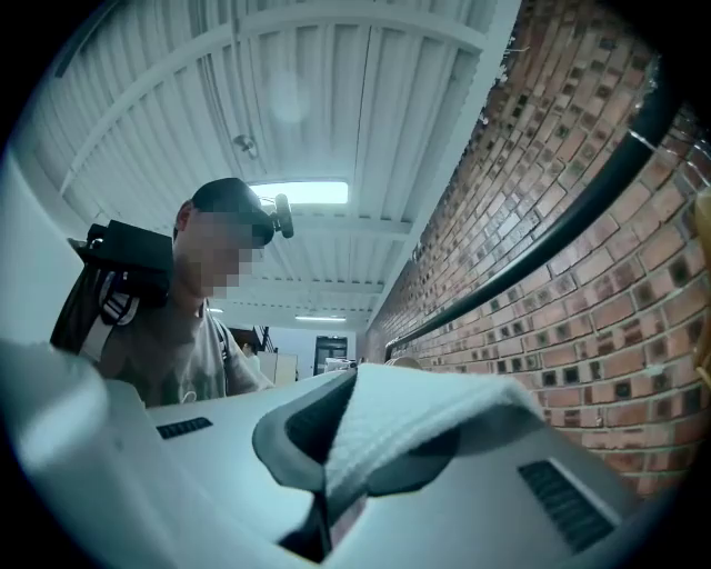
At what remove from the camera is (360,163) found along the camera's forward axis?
4.033ft

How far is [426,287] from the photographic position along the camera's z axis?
49.11 inches

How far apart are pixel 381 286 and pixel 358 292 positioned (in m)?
0.45

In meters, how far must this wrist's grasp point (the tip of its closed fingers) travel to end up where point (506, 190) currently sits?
0.82

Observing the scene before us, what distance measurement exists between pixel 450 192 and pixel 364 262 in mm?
1710

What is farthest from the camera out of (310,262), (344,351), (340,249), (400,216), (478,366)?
(344,351)

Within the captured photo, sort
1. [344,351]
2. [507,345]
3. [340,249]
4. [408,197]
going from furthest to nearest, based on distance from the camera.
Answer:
[344,351] → [340,249] → [408,197] → [507,345]

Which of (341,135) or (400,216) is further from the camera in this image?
(400,216)

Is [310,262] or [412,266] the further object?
[310,262]

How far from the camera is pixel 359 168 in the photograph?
49.81 inches

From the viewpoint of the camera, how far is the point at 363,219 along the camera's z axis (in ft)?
5.77

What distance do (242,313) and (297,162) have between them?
433.3 centimetres

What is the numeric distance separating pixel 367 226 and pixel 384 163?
0.65 m

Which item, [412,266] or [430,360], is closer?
[430,360]

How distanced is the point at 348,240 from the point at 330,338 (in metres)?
4.51

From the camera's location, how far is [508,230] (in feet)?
1.66

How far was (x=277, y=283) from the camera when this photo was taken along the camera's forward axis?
9.818 feet

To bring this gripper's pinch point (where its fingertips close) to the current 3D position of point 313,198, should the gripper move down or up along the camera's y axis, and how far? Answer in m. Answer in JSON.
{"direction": "up", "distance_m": 0.681}

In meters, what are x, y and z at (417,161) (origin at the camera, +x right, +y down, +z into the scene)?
(0.475, -1.058, 1.183)

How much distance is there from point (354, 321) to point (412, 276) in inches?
119.40

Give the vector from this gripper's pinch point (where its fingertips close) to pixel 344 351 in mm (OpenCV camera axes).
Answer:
(-538, 2189, 5533)

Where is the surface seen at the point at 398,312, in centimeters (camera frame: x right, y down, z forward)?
(43.7, 29.5, 191.3)

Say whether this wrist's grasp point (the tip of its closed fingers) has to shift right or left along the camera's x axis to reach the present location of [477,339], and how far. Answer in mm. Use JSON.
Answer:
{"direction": "right", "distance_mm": 542}

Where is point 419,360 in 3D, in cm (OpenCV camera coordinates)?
(47.1, 58.6, 124.8)

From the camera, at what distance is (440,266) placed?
1039mm

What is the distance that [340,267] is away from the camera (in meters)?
2.63

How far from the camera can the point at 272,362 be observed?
556.0 centimetres
